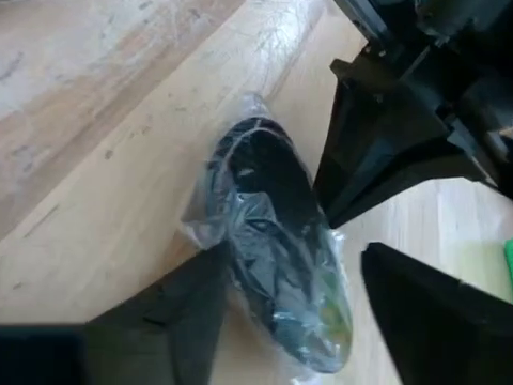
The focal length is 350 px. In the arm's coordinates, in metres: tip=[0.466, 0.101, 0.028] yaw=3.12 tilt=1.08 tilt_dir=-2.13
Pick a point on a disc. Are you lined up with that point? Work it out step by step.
Disc: pixel (275, 251)
Spot straight below the gripper: (278, 258)
Offset right in the picture ≈ -0.001 m
Offset up in the picture ≈ 0.002 m
Picture right, in the arm's axes = (cos(yaw), sin(yaw)) = (cos(3.12), sin(3.12)) = (-1.000, 0.022)
Picture up, in the arm's axes = (-sin(yaw), cos(yaw)) = (-0.022, -1.000)
Move = offset right * picture right + offset up * picture up = -0.001 * (-1.000, 0.022) + 0.002 * (-0.022, -1.000) = (0.001, -0.002) m
Goal = tip + move = (0.466, 0.101) + (0.001, -0.002) = (0.467, 0.099) m
Distance to move = sqrt(0.001^2 + (-0.002)^2) = 0.002 m
Lined up (within 0.02 m)? 0.002 < 0.02, so yes
